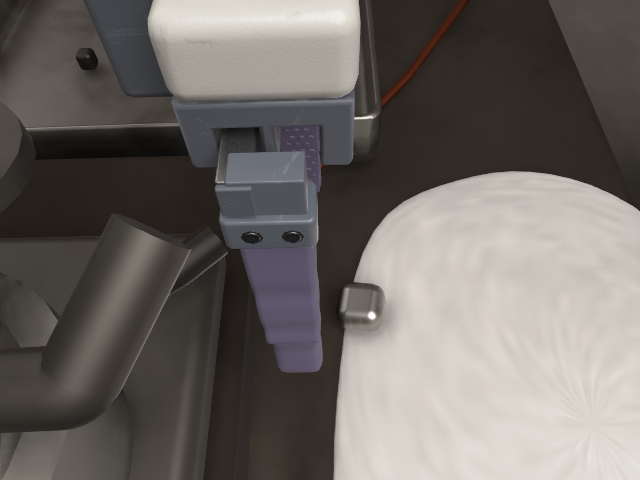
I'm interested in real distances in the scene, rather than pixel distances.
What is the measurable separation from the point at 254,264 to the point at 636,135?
1.490 m

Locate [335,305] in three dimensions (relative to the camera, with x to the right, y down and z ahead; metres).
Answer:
(0.010, 0.041, 0.330)

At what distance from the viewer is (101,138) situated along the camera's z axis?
36.0cm

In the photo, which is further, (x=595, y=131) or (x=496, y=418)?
(x=595, y=131)

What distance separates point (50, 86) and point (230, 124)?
40.1 cm

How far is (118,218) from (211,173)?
0.224m

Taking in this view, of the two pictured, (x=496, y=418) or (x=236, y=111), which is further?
(x=496, y=418)

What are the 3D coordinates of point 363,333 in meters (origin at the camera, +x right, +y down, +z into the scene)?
(0.026, 0.055, 0.313)

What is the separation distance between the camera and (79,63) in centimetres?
44.4

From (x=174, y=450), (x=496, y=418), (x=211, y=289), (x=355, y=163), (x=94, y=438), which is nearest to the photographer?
(x=94, y=438)

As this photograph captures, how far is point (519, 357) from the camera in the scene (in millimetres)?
290

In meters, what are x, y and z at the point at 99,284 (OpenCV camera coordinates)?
(-0.039, 0.008, 0.094)

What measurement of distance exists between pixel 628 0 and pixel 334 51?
198.1cm

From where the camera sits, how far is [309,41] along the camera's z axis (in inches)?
3.81

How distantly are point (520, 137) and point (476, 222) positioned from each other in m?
0.101

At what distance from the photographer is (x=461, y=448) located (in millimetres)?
268

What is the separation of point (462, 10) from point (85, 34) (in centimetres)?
34.8

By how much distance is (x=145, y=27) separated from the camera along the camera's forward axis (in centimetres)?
12.2

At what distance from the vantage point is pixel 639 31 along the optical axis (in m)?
1.580

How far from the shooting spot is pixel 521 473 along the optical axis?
0.258m

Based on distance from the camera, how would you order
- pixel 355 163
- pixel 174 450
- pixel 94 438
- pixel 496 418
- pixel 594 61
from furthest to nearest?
1. pixel 594 61
2. pixel 355 163
3. pixel 496 418
4. pixel 174 450
5. pixel 94 438

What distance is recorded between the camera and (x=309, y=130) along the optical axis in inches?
8.95

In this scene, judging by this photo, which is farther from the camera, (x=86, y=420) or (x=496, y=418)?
(x=496, y=418)
